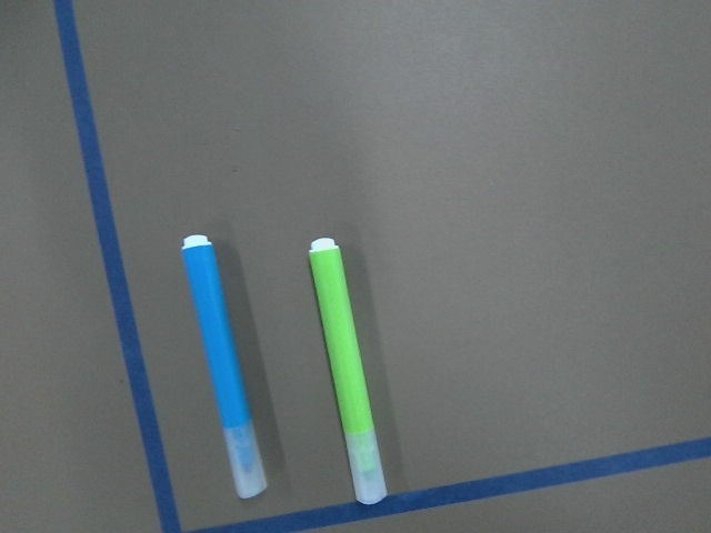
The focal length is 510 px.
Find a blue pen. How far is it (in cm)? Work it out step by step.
Position in the image: (198, 252)
Endpoints: (194, 236), (254, 496)
Size in pixels = sqrt((254 - 194)^2 + (496 - 236)^2) = 267 px
Actual size ≈ 13.4 cm
Distance from the camera = focal length * actual size / size in pixels = 510 * 13.4 / 267 = 25.6 cm
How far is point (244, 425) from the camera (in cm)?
25.6
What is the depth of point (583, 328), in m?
0.262
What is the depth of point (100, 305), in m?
0.270
